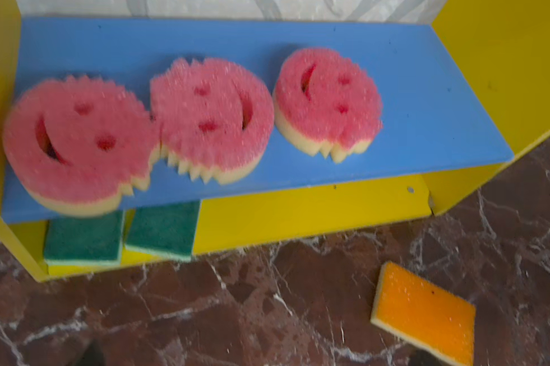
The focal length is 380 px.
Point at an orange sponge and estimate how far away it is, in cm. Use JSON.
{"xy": [420, 312], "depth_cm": 43.4}
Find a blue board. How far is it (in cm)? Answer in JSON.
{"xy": [439, 133], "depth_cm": 40.6}
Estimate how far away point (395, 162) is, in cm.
37.3
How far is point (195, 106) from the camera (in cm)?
30.7
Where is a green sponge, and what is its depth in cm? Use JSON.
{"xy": [162, 228], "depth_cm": 40.6}
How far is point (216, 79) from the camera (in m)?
0.326
